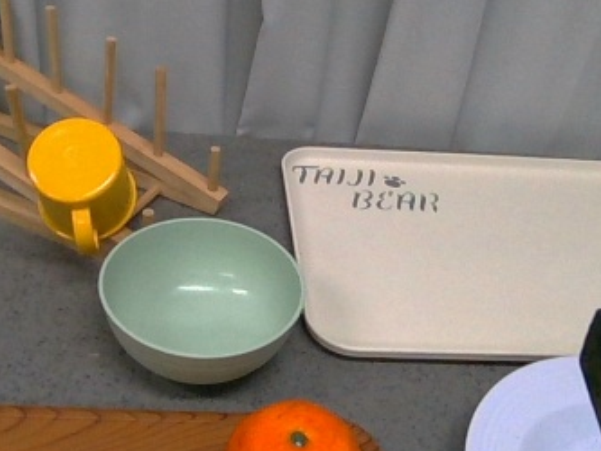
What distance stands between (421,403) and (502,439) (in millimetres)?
64

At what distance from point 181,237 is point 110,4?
27.5 cm

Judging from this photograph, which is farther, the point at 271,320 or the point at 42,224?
the point at 42,224

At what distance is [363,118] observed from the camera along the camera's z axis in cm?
75.0

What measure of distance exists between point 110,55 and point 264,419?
0.369 m

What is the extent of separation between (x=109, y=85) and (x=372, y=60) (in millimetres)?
265

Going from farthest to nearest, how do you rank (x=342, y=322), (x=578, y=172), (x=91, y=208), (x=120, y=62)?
(x=578, y=172) → (x=120, y=62) → (x=342, y=322) → (x=91, y=208)

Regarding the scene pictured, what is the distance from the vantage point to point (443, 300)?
0.584 meters

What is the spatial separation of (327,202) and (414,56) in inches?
6.58

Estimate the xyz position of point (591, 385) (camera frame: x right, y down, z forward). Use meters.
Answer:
(0.039, 0.022, 0.104)

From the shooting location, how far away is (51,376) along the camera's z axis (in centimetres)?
46.4

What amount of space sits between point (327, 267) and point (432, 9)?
26.8cm

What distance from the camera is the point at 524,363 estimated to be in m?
0.545

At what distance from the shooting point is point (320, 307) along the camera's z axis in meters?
0.553

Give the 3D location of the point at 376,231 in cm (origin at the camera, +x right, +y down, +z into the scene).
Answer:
(6.5, 0.5, 65.2)

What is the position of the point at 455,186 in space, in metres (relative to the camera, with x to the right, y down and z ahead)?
(0.151, -0.039, 0.735)

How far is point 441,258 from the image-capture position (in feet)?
2.063

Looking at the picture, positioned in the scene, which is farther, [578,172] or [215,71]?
[578,172]

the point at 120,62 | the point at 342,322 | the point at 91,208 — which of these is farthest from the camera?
the point at 120,62

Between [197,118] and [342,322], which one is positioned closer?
[342,322]

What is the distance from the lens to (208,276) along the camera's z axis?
1.748 feet

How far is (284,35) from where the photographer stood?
683 millimetres

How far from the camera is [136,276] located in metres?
0.498
